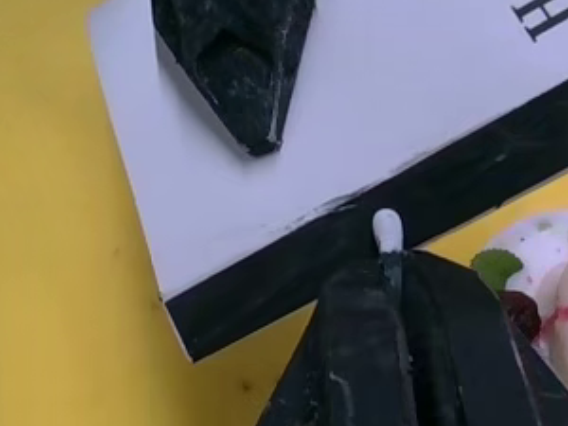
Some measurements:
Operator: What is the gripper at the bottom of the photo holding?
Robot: A thin, white-tipped dark stick.
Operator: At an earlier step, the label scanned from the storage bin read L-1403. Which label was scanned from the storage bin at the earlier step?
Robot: The label scanned from the storage bin was L-1403.
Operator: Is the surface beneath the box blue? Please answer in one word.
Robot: No
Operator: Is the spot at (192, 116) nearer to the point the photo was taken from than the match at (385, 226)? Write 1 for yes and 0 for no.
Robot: 0
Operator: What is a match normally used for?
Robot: A match is normally used for lighting a fire.
